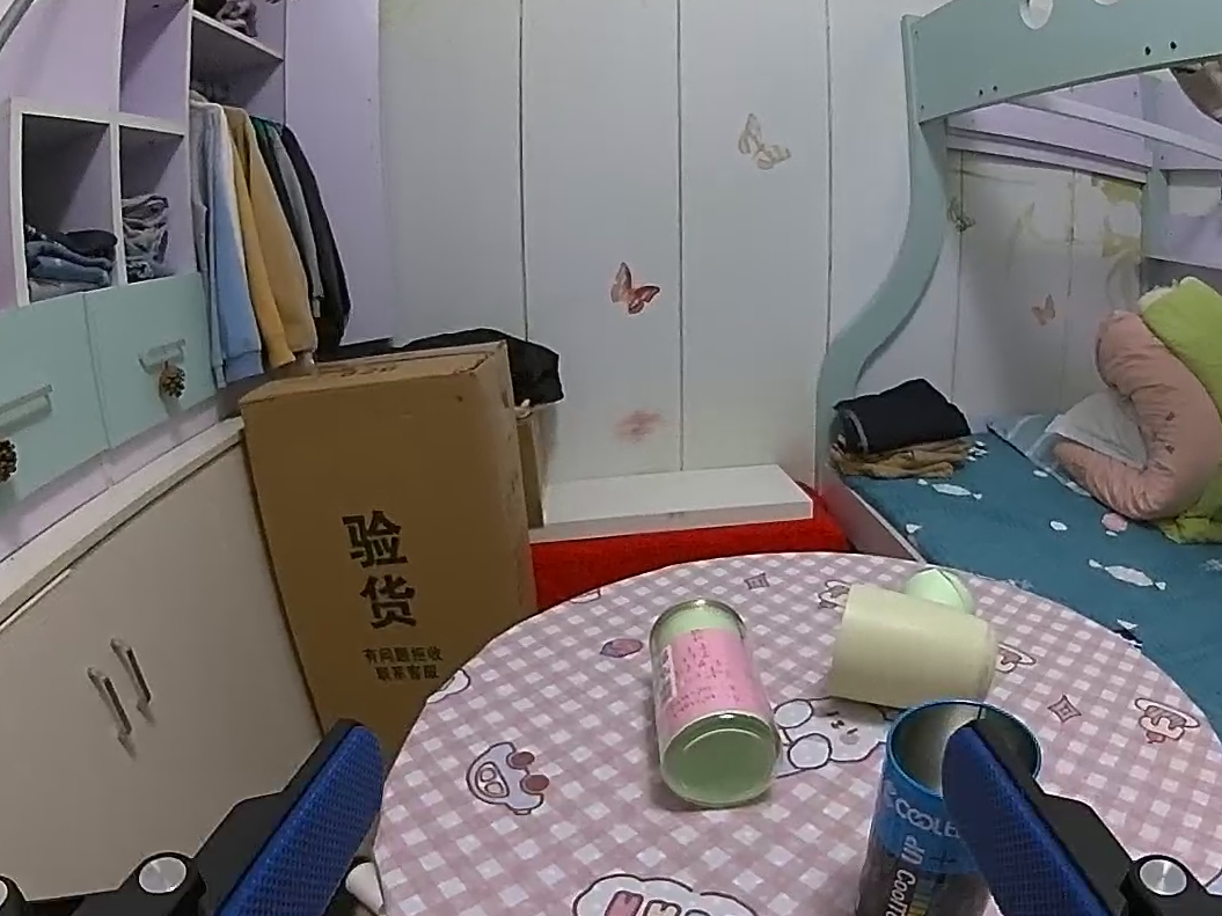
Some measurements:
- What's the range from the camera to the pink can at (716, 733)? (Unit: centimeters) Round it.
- 36 cm
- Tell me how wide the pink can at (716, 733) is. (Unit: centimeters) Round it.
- 6 cm
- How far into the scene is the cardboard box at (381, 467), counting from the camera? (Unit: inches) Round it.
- 43 in
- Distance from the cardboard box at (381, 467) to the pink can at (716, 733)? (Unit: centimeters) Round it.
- 89 cm
